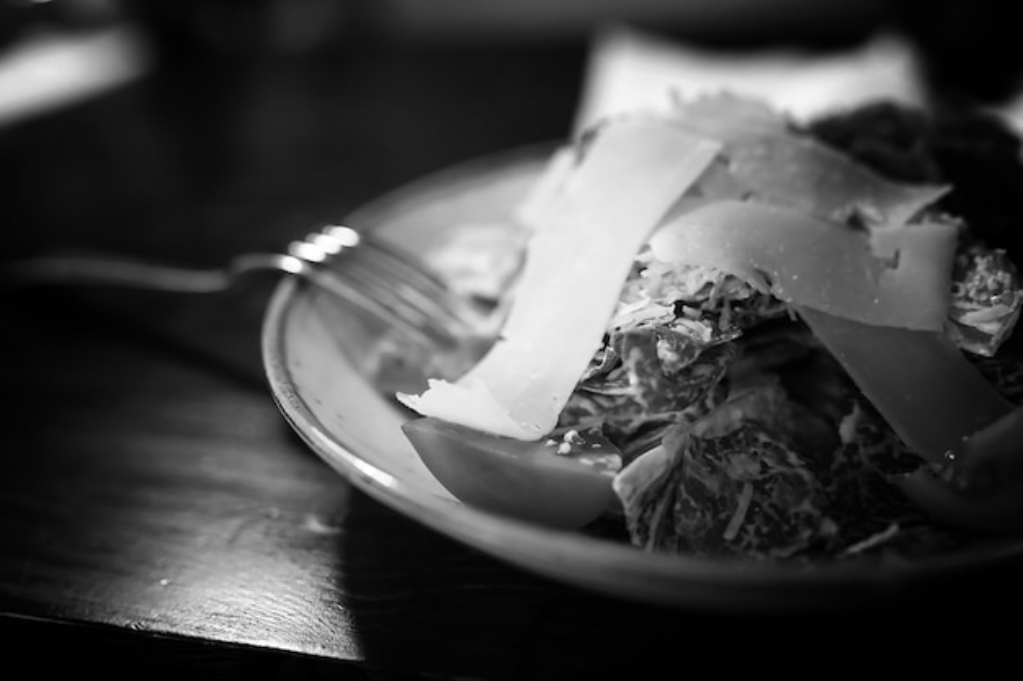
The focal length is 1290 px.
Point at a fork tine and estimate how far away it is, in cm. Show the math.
Location: (384, 283)
Endpoints: (294, 242), (471, 330)
Apparent size = √((471 - 294)² + (330 - 242)²) = 198 px
True size ≈ 5.0 cm
Distance from the camera = focal length × true size / apparent size = 1290 × 5.0 / 198 = 32.6 cm
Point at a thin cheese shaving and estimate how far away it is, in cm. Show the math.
Location: (571, 276)
Endpoints: (479, 427), (665, 123)
Apparent size = √((665 - 479)² + (427 - 123)²) = 356 px
True size ≈ 8.0 cm
Distance from the camera = focal length × true size / apparent size = 1290 × 8.0 / 356 = 29.0 cm
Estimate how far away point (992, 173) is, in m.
0.314
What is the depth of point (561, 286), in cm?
28.8
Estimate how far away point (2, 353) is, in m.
0.367
